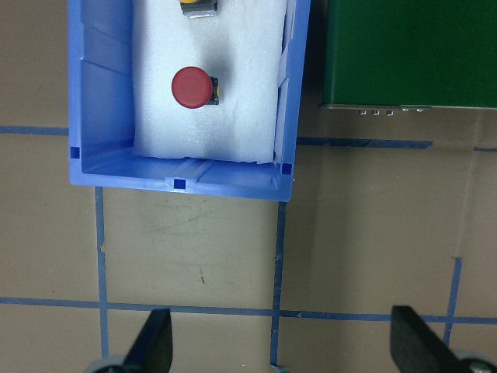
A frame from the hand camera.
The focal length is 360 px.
Query: Along the approach direction, how far must the gripper still advance to reach the red button at (191, 86)?
Result: 189mm
Query: How far do I need to slide sideways to line up with the red button at (191, 86)?
Result: left by 69mm
Query: on the wrist cam picture how far up or down is the red button at (191, 86) from where the fingers aim
Result: up by 131mm
